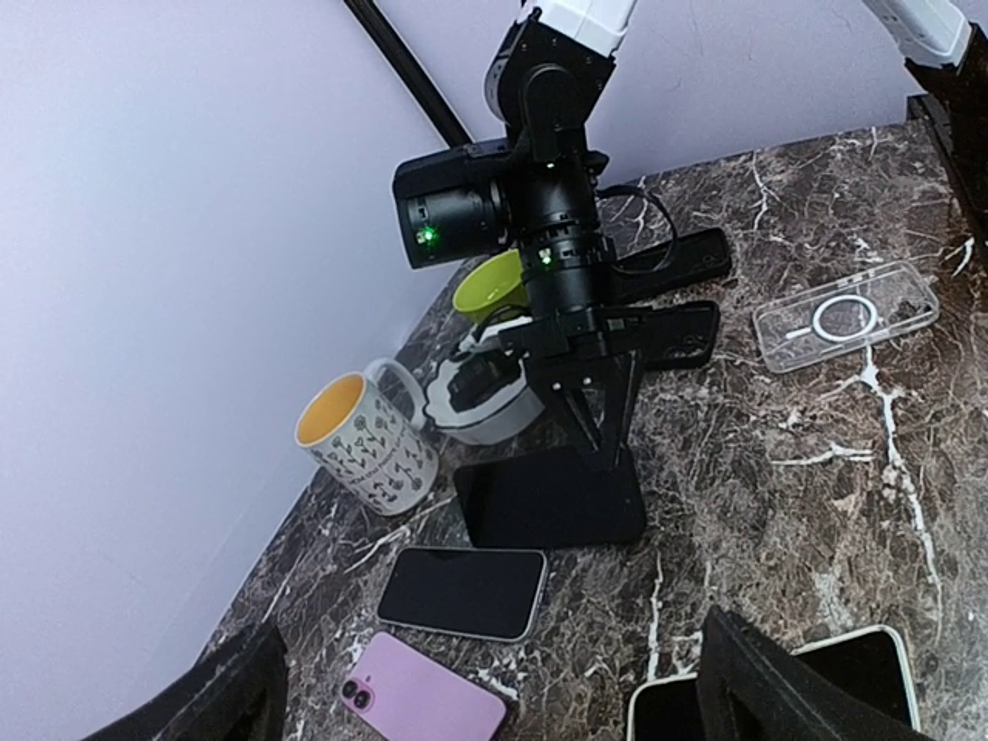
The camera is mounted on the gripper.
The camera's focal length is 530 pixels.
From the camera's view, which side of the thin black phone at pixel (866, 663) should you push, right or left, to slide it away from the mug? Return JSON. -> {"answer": "left"}
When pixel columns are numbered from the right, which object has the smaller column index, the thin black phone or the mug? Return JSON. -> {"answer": "the thin black phone"}
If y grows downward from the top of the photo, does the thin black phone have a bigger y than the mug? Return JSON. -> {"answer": "yes"}
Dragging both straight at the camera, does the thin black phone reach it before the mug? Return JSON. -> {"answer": "yes"}
